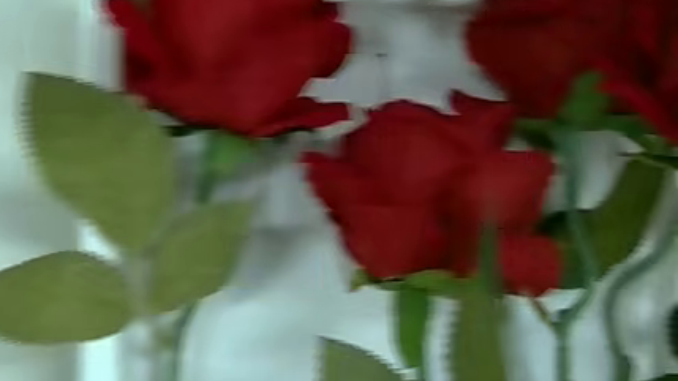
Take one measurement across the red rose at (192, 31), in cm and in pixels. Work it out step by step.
Actual size ≈ 8.0 cm
Edge pixels: (107, 14), (342, 62)
Size in the image = √((342 - 107)² + (62 - 14)²) = 240 px
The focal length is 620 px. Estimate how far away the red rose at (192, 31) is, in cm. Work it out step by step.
Distance = focal length · actual size / size in the image = 620 · 8.0 / 240 = 20.7 cm
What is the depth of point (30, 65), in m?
0.256
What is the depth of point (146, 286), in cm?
21.2
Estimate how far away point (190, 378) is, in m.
0.256
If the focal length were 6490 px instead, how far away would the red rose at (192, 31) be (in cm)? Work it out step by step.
Distance = focal length · actual size / size in the image = 6490 · 8.0 / 240 = 216.3 cm
